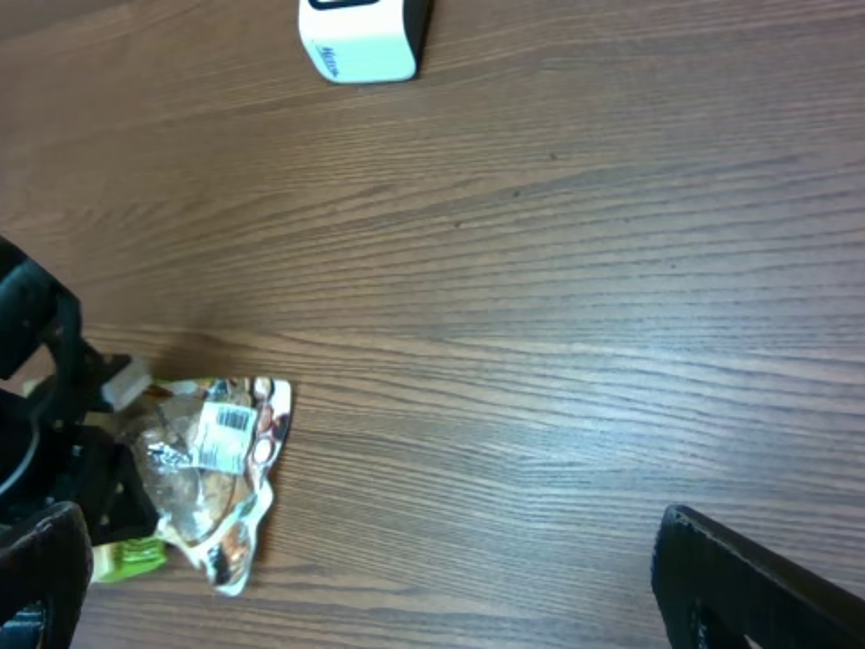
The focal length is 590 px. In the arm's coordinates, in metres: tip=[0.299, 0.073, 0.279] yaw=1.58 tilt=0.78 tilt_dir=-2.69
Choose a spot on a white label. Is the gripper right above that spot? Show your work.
White label: pixel (222, 442)
Going straight down, the gripper lands at: (555, 492)
Error right in the image ~ -0.242 m
Error up in the image ~ 0.032 m
Image right, in the arm's axes = (cos(yaw), sin(yaw)) = (cos(1.58), sin(1.58)) = (-0.009, 1.000)
Image up, in the arm's axes = (-sin(yaw), cos(yaw)) = (-1.000, -0.009)
Move = error right * image right + error up * image up = -0.242 * (-0.009, 1.000) + 0.032 * (-1.000, -0.009) = (-0.030, -0.242) m
Target = tip + move = (0.299, 0.073) + (-0.030, -0.242) = (0.269, -0.169) m
Length of the move = sqrt((-0.030)**2 + (-0.242)**2) = 0.244 m
Lined up (within 0.02 m)? 0.244 >= 0.02, so no
